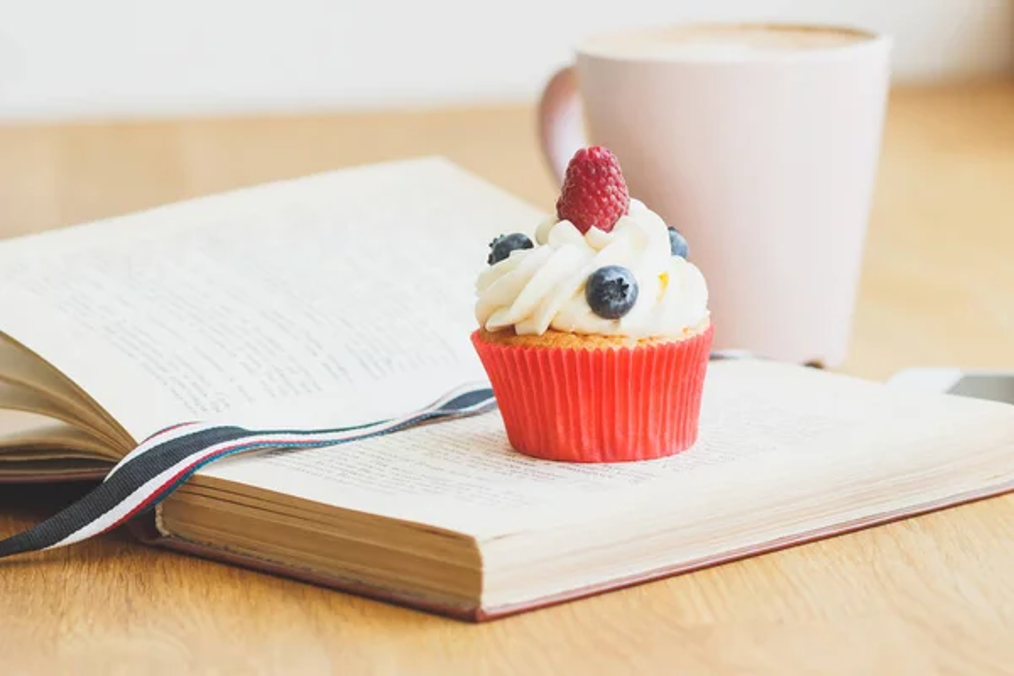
Q: What is the real-world size of the white frosting swirl at [570, 267] at its longest, in centimeters? Roughly is fine. Reply in plain English.
A: The longest measurement of the white frosting swirl at [570, 267] is around 6 cm.
Q: Give me the depth of the white frosting swirl at [570, 267]. Use centimeters. Roughly is fine. Reply in plain English.
A: The estimated depth of the white frosting swirl at [570, 267] from the camera is 73 cm.
Q: Quick one: depth of the raspberry at [594, 190], in centimeters? Roughly is fine. Reply in plain English.
A: The estimated depth of the raspberry at [594, 190] from the camera is 73 cm.
Q: To grasp the pink mug at [742, 164], what opening width is needed, in centimeters? Roughly is fine. Reply in plain English.
A: The pink mug at [742, 164] is approximately 9 cm in width.
Q: whats closer to the camera the cupcake at [594, 327] or the pink mug at [742, 164]
Reply in plain English.
A: Of the cupcake at [594, 327] and the pink mug at [742, 164], the one in front from the camera's view is the cupcake.
Q: Camera-to-red cupcake liner at [599, 397] range, in centimeters? Roughly is fine. Reply in plain English.
A: The red cupcake liner at [599, 397] sits 73 cm from the camera.
Q: I'd like to know the width of the raspberry at [594, 190]. Use centimeters. Roughly is fine. Reply in plain English.
A: For the raspberry at [594, 190], the width is 2 cm.
